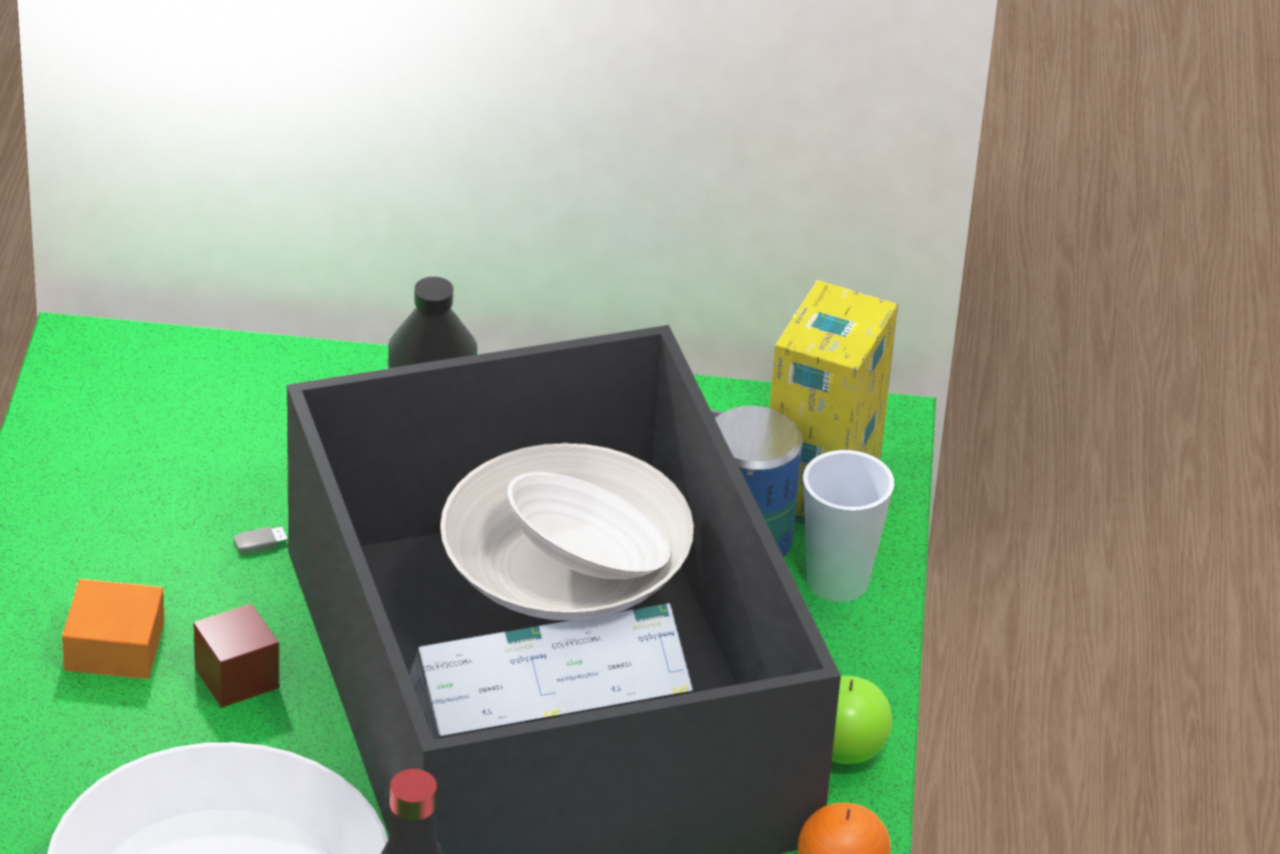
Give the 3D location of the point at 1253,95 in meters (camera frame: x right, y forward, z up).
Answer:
(0.796, 5.271, 0.430)

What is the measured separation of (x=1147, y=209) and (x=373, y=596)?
7.835ft

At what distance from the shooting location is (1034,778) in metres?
4.295

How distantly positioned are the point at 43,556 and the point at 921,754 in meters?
1.429

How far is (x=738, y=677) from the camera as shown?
9.989 ft

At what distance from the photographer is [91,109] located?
326.1 centimetres

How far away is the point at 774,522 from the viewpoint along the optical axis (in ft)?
10.262

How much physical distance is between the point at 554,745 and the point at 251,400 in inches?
24.05

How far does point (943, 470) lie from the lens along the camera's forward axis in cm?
467.0

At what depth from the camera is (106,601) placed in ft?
9.979

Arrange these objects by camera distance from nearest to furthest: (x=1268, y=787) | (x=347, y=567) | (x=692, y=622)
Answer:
(x=347, y=567) < (x=692, y=622) < (x=1268, y=787)

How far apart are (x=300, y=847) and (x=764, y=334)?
677 mm

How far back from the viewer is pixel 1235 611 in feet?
14.799

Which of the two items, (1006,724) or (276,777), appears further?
(1006,724)

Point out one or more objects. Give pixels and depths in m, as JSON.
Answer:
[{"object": "bowl", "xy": [586, 527], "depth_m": 3.052}]

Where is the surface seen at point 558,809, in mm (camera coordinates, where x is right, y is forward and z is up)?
(-57, 2825, -266)

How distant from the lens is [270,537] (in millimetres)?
3145

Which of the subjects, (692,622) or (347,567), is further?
(692,622)
